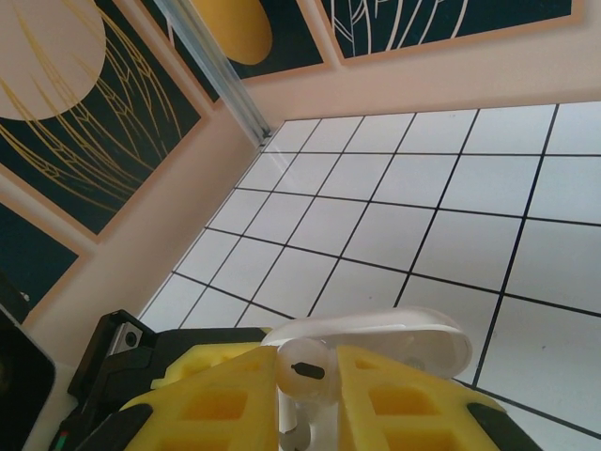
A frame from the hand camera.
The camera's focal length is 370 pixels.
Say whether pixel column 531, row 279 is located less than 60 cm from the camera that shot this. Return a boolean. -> True
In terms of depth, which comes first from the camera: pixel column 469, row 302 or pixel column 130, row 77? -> Pixel column 469, row 302.
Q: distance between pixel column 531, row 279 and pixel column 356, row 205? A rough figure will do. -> 25 cm.
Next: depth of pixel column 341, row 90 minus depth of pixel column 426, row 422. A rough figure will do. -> 61 cm.
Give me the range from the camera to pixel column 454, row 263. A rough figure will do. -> 42 cm.
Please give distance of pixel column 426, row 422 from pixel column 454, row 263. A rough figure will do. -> 39 cm.
